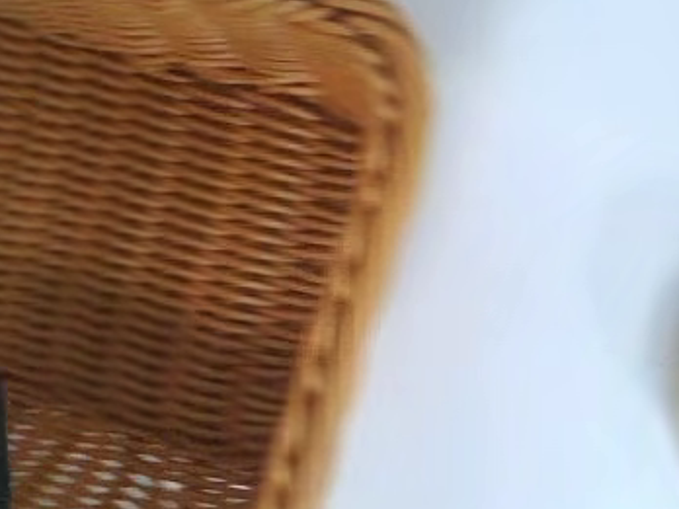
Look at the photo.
Between point (311, 4) and point (63, 459), the greater distance from the camera belongs to point (63, 459).
Along the camera's viewing axis, point (47, 359) is 348 millimetres out.
Point (199, 363) sits 331 millimetres from the camera.
The distance between the camera and point (123, 207) comes out to 337 millimetres.
Point (143, 217) lies at roughly 335 millimetres from the camera.
Point (106, 508) appears at a camera distance of 313 millimetres.
From point (106, 508) to point (311, 4) it is 172 millimetres.
